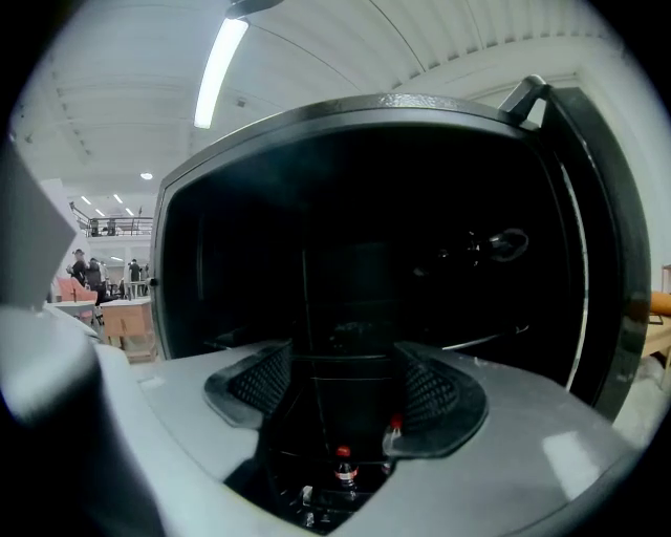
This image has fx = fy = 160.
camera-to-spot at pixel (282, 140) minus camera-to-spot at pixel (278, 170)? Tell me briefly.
Roughly -1.0 in.
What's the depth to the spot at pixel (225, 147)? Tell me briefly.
3.4 in.
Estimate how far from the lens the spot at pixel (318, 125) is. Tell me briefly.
Estimated at 3.0 in.
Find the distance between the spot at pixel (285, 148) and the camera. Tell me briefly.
3.3 in, roughly.
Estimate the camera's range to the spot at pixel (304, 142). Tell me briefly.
About 3.2 in.
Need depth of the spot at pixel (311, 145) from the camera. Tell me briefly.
Close to 3.3 in.
